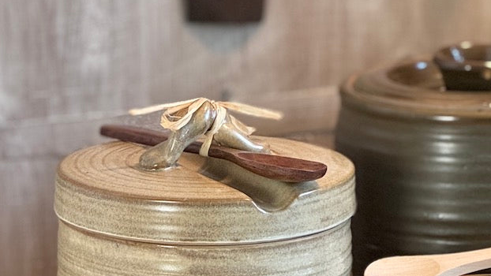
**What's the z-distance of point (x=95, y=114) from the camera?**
Around 101.4 centimetres.

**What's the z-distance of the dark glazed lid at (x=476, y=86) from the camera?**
Around 92.6 centimetres.

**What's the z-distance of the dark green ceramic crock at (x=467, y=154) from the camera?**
Around 87.7 centimetres.

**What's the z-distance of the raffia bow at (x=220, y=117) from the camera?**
Around 82.5 centimetres.

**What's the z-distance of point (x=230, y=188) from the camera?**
Around 80.7 centimetres.

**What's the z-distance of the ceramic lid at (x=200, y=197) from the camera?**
Around 79.4 centimetres.

